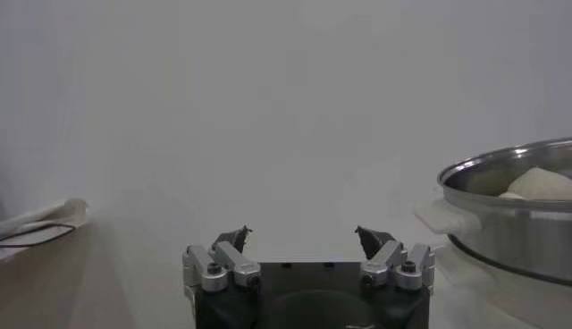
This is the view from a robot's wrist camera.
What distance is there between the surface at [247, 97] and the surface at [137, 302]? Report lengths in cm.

54.1 cm.

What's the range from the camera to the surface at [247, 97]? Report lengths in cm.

61.3 cm.

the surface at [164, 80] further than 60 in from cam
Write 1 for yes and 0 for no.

0

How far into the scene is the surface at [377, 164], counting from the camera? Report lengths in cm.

64.6 cm.

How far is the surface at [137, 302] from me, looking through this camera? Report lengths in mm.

685 mm.

